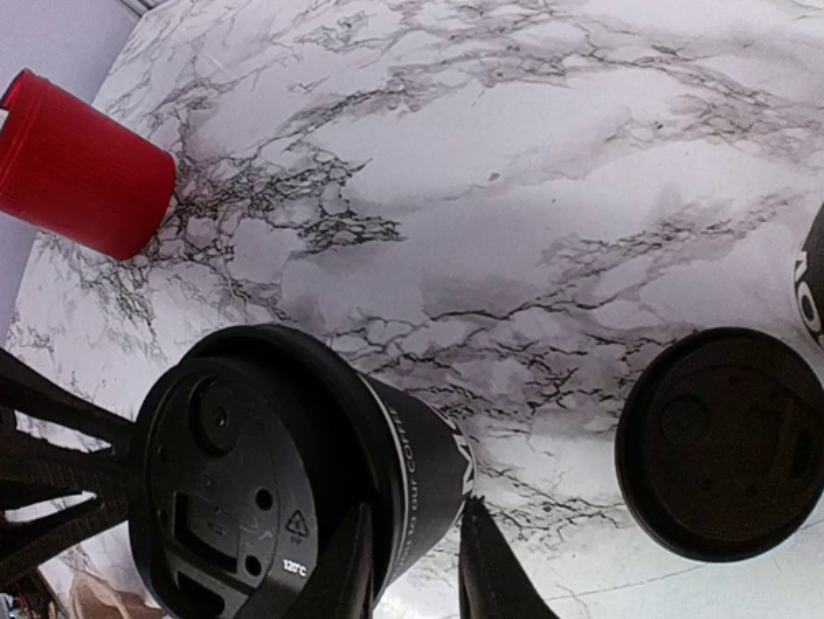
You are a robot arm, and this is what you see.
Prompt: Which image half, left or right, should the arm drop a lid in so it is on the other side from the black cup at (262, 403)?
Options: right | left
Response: right

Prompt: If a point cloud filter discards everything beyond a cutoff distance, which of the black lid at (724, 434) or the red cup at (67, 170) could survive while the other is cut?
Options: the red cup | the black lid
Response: the black lid

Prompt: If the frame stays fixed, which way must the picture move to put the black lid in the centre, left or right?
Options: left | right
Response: left

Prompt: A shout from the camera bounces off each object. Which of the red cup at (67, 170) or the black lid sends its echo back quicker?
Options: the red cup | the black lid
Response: the black lid

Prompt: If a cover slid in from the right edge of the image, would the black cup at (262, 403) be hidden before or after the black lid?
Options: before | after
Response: after

